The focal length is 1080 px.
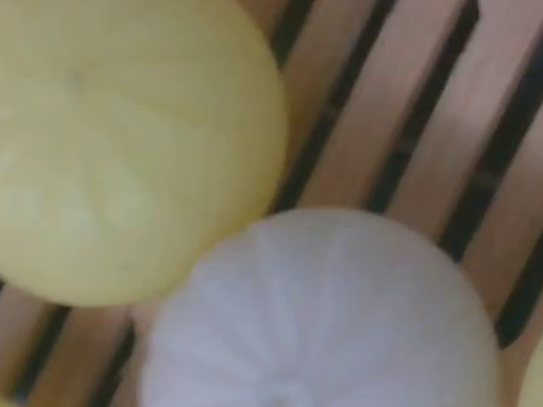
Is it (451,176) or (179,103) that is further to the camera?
(451,176)

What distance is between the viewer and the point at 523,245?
173 mm

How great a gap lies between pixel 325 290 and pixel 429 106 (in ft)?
0.166

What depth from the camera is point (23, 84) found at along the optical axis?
0.518 feet

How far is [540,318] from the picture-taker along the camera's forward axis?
16.9cm

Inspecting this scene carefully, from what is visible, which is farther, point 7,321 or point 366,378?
point 7,321

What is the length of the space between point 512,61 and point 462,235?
1.17 inches

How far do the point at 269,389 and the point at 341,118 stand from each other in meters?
0.058

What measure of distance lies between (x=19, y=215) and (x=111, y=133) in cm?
1.8

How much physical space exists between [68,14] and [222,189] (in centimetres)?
3.3

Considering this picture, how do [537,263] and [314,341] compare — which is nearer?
[314,341]

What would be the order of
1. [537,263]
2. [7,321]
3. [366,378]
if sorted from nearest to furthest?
[366,378] → [537,263] → [7,321]

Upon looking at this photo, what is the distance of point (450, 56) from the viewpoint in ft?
0.595

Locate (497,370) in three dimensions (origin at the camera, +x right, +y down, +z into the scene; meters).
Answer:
(0.032, 0.023, 0.149)

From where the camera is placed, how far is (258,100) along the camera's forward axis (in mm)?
162

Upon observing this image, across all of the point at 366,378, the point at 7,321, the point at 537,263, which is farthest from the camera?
the point at 7,321

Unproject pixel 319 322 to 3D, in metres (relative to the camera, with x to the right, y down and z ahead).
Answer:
(0.006, 0.016, 0.142)

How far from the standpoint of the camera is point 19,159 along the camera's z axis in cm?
15.6

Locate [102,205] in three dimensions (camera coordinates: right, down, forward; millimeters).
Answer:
(-24, 0, 155)

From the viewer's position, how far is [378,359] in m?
0.140

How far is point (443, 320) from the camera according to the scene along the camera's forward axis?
0.474ft

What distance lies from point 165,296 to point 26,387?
0.044 meters

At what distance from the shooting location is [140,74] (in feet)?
0.512
